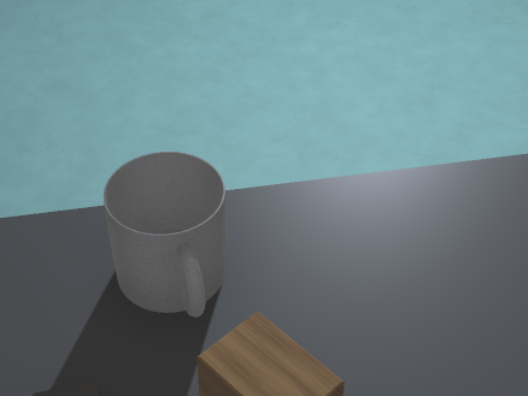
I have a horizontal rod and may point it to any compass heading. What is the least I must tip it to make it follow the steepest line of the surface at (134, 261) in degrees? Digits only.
89
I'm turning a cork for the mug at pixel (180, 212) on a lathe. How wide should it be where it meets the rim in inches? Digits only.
3.0
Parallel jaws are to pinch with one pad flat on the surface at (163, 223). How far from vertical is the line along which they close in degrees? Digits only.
88
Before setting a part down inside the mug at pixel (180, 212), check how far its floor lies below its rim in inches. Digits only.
2.9
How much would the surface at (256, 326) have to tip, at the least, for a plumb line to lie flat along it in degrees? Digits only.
90
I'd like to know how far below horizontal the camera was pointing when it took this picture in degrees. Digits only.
44
